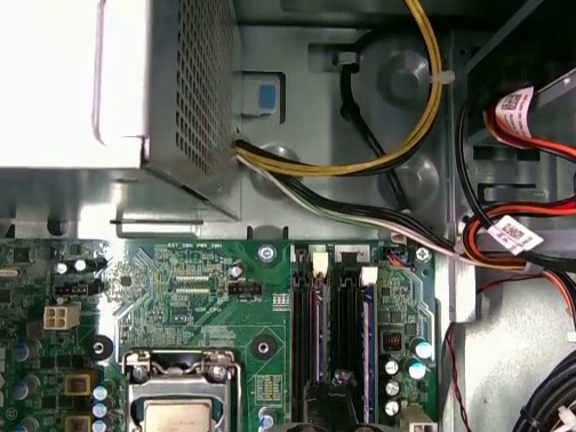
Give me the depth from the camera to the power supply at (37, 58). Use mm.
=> approx. 72mm
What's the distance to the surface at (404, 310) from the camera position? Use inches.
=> approx. 8.3in
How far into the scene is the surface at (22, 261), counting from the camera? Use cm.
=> approx. 21.0cm
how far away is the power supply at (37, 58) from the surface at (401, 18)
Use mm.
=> approx. 190mm
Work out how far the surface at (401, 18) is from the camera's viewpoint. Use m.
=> approx. 0.220m
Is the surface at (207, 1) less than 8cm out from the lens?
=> no
